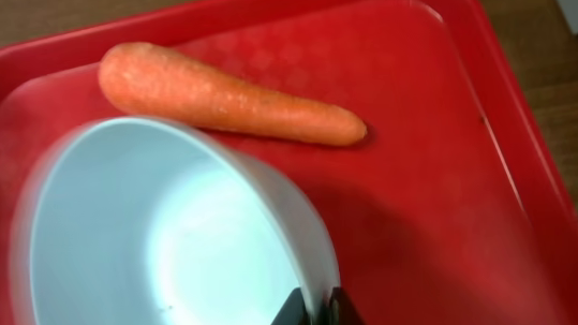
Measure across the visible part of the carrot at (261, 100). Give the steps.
True size ≈ 12.8 cm
Edge pixels: (99, 70), (361, 120)
Apparent size = √((361 - 99)² + (120 - 70)²) = 267 px
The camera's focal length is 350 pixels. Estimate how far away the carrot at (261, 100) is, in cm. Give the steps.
Depth = focal length · true size / apparent size = 350 · 12.8 / 267 = 16.8 cm
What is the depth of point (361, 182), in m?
0.181
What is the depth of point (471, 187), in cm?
17.9
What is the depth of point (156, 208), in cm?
13.6
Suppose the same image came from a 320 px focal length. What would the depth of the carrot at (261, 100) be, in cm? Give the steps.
Depth = focal length · true size / apparent size = 320 · 12.8 / 267 = 15.3 cm
